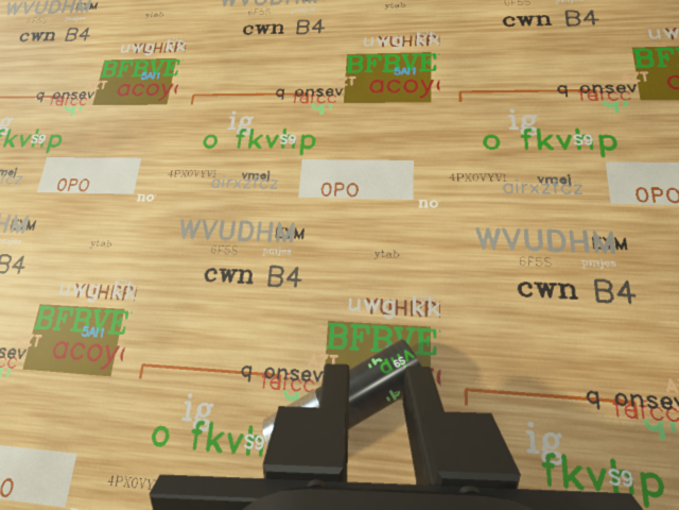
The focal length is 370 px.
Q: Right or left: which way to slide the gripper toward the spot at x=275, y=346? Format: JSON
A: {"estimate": "left"}
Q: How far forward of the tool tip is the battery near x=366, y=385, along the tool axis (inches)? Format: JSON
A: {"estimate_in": 0.3}
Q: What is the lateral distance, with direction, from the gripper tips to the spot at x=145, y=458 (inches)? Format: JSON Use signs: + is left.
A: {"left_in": 4.1}
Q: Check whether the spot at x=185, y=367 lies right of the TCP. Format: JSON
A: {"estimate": false}
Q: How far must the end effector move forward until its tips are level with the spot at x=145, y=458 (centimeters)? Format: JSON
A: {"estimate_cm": 1.0}
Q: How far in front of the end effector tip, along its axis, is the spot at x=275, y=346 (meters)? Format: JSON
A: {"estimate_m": 0.035}
